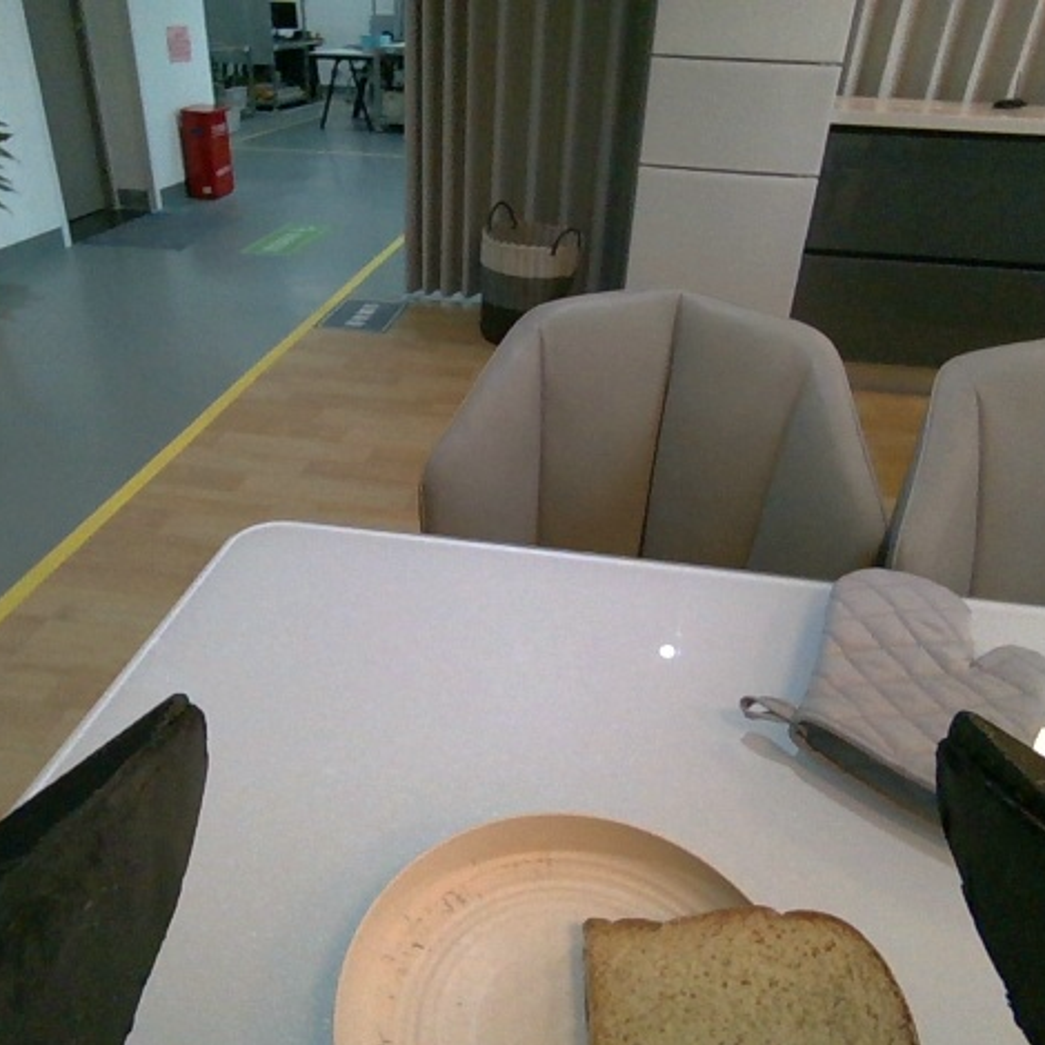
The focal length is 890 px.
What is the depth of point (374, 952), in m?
0.437
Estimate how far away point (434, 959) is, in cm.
44.6
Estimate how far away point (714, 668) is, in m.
0.669
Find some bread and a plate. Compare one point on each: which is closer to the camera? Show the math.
Bread: pixel (752, 988), depth ≈ 39.9 cm
Plate: pixel (445, 937), depth ≈ 45.5 cm
Compare the depths: 39.9 < 45.5
Closer to the camera: bread
